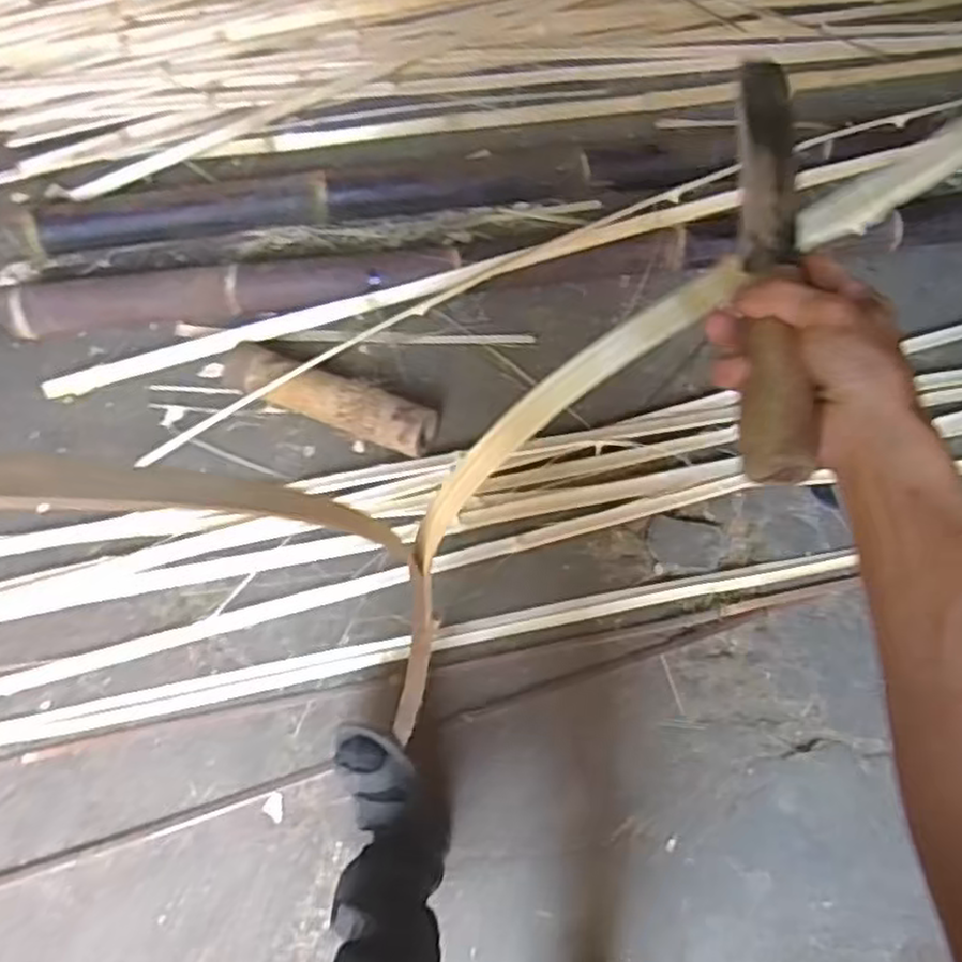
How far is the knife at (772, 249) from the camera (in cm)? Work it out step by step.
Edge pixels: (777, 63), (777, 482)
Actual span across the view ≈ 21.5 cm
Span in the image = 482 − 63 = 419 px
Focal length ≈ 810 px
Distance from the camera = focal length × actual span ÷ span in the image = 810 × 21.5 ÷ 419 = 41.6 cm
